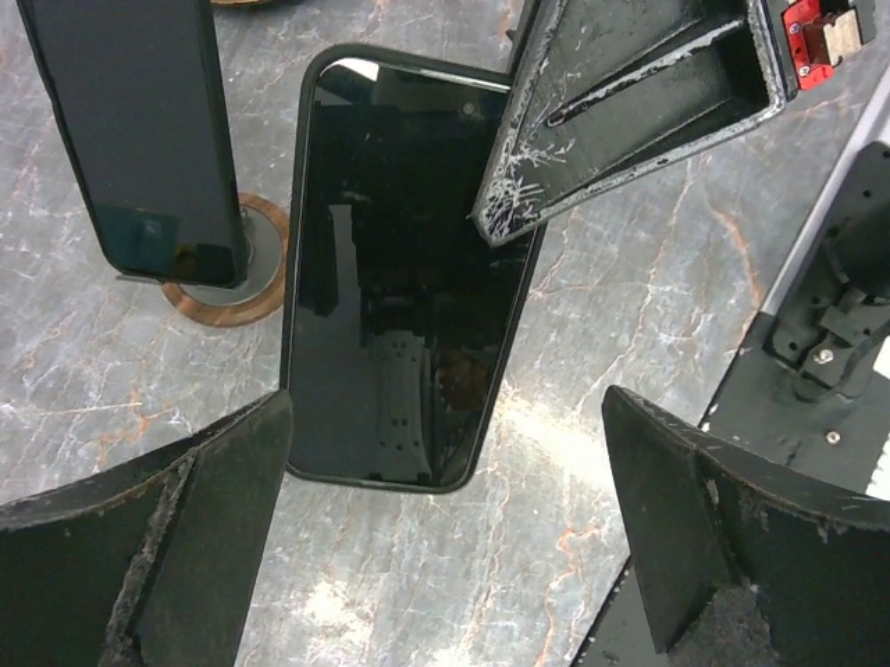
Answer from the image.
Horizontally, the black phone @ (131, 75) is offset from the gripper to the left.
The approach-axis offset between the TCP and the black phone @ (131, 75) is fifteen centimetres.
